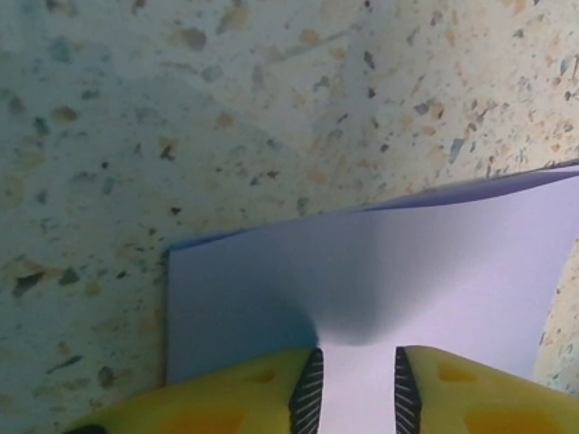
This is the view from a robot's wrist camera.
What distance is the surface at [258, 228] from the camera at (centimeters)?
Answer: It's 7.5 centimeters away.
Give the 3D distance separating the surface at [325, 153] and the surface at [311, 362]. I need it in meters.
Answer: About 0.033 meters.
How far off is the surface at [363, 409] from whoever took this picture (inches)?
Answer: Maybe 4.4 inches.
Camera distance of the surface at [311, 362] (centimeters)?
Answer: I'd estimate 8.6 centimeters.
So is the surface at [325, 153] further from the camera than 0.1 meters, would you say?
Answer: no
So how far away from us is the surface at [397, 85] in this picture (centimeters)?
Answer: Close to 7.4 centimeters.
